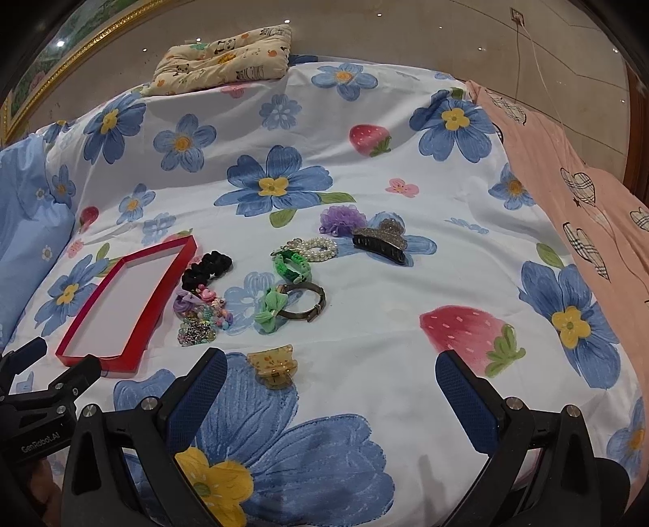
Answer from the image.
<question>As a shutter curtain closes across the frame starting from the right, which is hidden last, the purple pom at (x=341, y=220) or the black scrunchie?</question>
<answer>the black scrunchie</answer>
<question>If the purple pom were mistakenly moved to exactly where the black scrunchie is, would it shift to the left or right?</question>
<answer>left</answer>
<question>Where would the red-rimmed box at (x=132, y=297) land, bottom or top, once the image is given a quarter-turn counterclockwise?</question>
<answer>bottom</answer>
